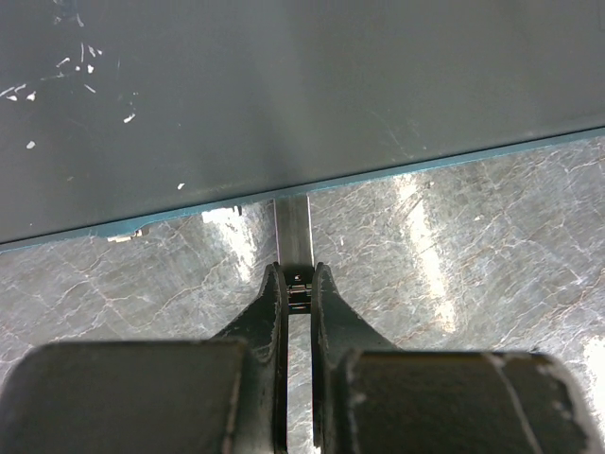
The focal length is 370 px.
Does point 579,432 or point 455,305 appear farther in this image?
point 455,305

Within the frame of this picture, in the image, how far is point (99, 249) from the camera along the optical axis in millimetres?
160

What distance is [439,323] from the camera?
0.557ft

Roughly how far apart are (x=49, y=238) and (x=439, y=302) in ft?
0.503

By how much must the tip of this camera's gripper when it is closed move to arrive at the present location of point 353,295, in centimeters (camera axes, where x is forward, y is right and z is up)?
(1.7, 2.2, -1.2)

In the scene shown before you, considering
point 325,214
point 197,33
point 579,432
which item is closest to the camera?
point 579,432

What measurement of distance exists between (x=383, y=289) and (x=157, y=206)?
0.102 metres

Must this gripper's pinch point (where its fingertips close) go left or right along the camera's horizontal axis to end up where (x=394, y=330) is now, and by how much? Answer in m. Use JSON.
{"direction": "right", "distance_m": 0.042}

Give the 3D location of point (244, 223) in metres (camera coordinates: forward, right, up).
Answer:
(0.159, -0.027, 0.002)

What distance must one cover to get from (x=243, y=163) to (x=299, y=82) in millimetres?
29

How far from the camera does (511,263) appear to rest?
0.540ft

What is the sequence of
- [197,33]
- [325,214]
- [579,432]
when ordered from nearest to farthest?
[579,432] < [197,33] < [325,214]

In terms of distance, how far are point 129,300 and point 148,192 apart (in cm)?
7.5

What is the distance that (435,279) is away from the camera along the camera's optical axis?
16.6 cm

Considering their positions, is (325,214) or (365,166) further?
(325,214)

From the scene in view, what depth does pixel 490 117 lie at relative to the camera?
11.0 centimetres

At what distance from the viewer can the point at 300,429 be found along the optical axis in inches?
3.87

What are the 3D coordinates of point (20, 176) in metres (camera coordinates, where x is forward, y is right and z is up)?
(0.112, -0.088, 0.016)

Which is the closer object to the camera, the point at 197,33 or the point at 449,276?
the point at 197,33

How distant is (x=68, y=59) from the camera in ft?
0.345

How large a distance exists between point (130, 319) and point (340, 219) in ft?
0.344

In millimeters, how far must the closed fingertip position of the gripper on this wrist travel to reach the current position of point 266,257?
22

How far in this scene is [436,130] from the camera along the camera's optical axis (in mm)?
111

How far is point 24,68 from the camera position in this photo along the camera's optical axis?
0.346ft

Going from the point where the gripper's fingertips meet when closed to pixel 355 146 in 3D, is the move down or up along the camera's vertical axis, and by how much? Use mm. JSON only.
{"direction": "up", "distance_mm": 43}

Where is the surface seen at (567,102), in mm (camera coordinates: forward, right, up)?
(109, 78, 38)

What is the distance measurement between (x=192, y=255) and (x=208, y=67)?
0.083 meters
